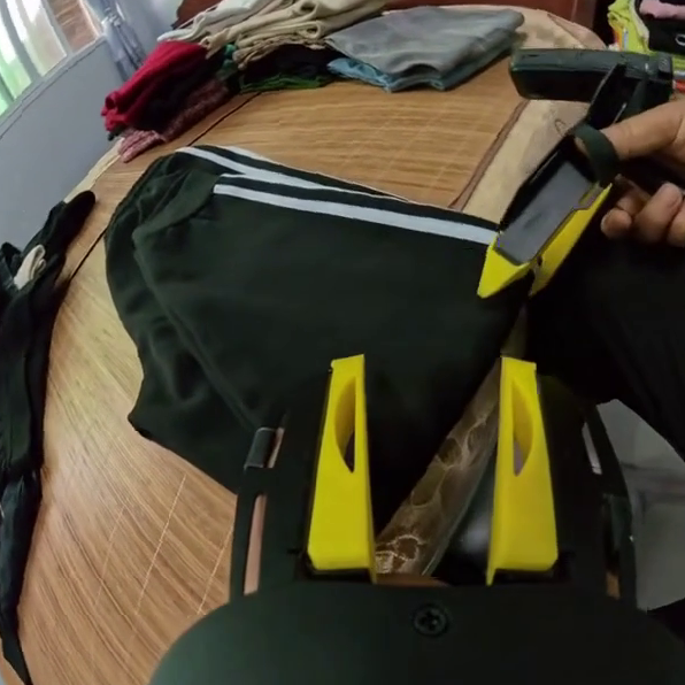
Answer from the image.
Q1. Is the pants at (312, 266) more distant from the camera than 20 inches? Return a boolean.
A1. False

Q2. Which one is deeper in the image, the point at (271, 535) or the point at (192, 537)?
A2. The point at (192, 537) is the farther one.

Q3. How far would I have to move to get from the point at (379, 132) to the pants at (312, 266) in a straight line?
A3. About 13.0 inches, straight-line.

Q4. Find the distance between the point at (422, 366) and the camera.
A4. Its depth is about 8.9 inches.

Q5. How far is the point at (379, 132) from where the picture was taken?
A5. Looks like 18.9 inches.

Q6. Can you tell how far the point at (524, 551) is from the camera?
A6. The depth is 2.0 inches.

